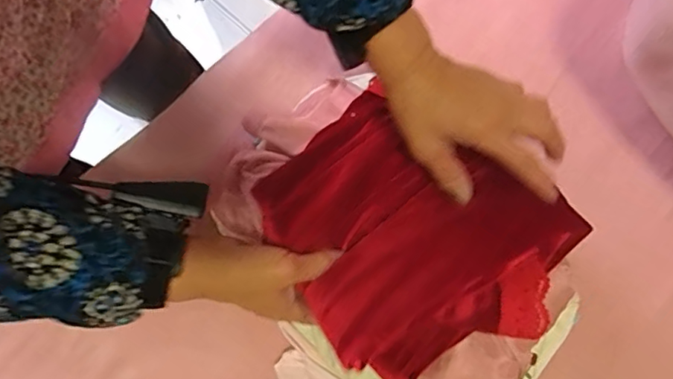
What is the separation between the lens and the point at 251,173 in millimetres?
523

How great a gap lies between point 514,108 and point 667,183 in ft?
1.081

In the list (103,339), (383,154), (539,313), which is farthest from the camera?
(103,339)

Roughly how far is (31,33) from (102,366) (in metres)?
0.337

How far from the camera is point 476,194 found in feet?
1.400

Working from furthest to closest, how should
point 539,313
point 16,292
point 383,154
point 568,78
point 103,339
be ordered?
point 568,78 → point 103,339 → point 383,154 → point 539,313 → point 16,292

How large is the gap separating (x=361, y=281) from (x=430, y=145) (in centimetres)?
12.5

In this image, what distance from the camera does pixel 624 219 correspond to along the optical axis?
1.885ft

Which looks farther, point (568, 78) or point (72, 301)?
point (568, 78)

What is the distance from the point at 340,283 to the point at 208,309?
0.179 m

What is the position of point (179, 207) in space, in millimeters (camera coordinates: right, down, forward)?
(-125, 14, 430)

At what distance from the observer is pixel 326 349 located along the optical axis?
0.507 metres

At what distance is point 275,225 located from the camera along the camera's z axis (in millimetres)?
472

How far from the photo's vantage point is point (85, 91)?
25.58 inches

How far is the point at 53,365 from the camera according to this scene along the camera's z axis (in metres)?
0.561

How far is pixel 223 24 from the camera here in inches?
47.89

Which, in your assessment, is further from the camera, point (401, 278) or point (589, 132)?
point (589, 132)

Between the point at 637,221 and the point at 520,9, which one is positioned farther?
the point at 520,9

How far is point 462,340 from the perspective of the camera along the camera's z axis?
1.461 ft

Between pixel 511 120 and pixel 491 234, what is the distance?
91 mm

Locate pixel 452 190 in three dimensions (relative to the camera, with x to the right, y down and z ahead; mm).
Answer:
(93, 1, 421)

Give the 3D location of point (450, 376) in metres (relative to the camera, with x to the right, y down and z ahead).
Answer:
(0.094, 0.154, 0.433)
